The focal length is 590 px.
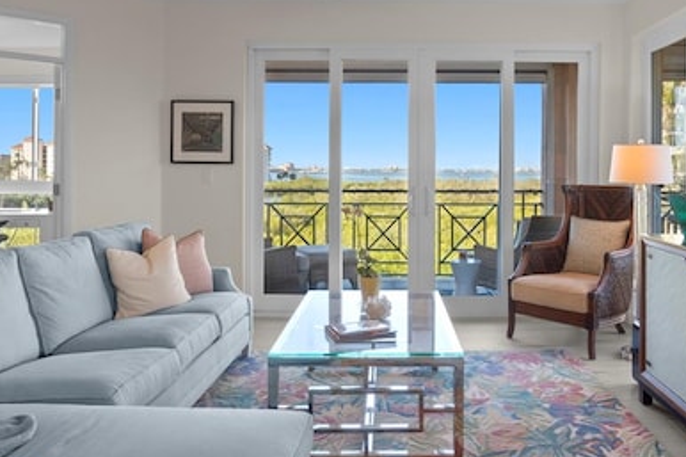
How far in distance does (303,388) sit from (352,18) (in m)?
2.96

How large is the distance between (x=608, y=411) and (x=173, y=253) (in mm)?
2483

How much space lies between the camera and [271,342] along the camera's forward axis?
4.31 metres

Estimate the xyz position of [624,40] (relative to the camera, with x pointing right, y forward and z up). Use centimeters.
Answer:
(232, 453, 155)

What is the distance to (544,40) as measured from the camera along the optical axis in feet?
15.1

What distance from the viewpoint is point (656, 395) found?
2881 mm

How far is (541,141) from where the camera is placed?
4.78 m

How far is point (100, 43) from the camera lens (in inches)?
183

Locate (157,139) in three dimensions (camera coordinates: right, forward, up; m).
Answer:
(-1.52, 4.98, 0.75)

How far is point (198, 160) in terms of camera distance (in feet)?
16.3

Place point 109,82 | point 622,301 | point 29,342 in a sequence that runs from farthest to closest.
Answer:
point 109,82, point 622,301, point 29,342

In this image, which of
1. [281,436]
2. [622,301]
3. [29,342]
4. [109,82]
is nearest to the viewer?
[281,436]

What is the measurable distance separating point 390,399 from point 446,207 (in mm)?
2096

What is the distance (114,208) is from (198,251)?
1.43 metres

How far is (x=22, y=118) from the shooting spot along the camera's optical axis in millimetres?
5881

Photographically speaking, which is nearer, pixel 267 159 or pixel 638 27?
pixel 638 27

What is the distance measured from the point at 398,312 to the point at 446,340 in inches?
22.0

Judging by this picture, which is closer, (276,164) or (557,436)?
(557,436)

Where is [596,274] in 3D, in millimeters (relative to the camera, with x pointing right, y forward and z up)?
(1821, 4132, -330)

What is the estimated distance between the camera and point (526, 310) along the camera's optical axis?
4042 mm

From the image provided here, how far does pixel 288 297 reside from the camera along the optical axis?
5111mm

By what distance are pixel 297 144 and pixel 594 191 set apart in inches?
95.4

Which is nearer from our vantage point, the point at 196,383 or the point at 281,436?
the point at 281,436
